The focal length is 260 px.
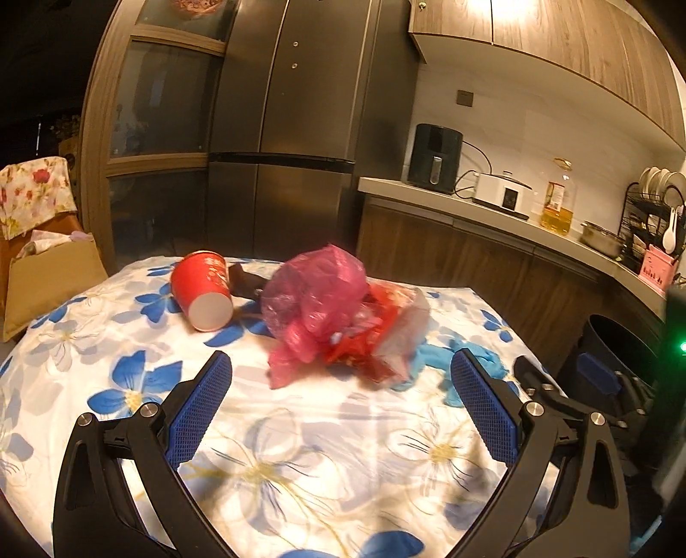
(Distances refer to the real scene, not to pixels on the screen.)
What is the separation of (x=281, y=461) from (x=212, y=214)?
3.883 ft

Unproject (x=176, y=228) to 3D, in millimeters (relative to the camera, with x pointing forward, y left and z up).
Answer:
(1078, 795, 253)

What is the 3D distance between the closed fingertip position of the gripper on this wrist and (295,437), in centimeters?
9.9

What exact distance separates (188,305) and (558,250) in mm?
942

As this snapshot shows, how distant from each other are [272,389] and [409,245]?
2.520 ft

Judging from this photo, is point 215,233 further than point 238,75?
Yes

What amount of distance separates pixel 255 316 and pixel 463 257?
728mm

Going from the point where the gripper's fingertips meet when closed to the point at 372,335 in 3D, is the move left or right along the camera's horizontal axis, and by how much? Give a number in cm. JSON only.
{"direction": "right", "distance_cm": 2.7}

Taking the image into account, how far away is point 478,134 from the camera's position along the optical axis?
1071 mm

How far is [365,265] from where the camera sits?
98.8cm

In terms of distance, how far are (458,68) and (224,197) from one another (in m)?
1.374

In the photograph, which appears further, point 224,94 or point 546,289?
point 224,94

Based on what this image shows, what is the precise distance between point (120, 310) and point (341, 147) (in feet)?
2.381

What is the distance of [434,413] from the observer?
0.207 meters

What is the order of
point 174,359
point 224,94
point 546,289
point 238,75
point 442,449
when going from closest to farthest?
point 442,449 < point 174,359 < point 546,289 < point 238,75 < point 224,94

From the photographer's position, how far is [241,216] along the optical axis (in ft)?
3.310

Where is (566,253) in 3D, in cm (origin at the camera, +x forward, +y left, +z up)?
(61.8, -72.1, 8.6)

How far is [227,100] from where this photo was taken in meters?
0.869

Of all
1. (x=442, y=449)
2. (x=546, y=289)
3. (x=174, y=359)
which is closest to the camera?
(x=442, y=449)

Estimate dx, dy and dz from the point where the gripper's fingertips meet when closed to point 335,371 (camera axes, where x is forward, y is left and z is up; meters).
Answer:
(0.114, 0.005, -0.052)

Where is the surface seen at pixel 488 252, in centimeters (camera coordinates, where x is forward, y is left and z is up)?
(76.7, -47.9, 9.2)

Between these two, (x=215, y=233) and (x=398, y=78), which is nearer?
(x=398, y=78)

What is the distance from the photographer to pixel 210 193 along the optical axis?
1071 millimetres

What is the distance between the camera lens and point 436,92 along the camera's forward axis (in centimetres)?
108.4

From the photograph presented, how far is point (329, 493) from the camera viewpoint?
0.134 metres

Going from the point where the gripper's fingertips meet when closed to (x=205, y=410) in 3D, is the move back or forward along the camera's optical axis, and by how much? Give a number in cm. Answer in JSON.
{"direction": "back", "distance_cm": 5.1}

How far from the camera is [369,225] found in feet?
3.054
